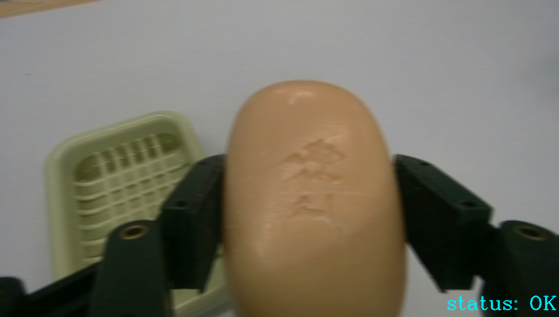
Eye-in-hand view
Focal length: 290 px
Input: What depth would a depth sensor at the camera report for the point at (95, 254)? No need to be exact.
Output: 0.16 meters
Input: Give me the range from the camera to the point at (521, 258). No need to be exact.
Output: 0.06 meters
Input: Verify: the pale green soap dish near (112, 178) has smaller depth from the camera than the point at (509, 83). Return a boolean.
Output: true
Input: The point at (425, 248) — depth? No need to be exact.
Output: 0.08 meters
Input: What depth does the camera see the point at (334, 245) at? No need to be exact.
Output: 0.07 meters
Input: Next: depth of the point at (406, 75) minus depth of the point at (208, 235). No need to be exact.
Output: 0.19 meters
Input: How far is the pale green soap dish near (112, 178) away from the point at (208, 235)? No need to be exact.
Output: 0.13 meters
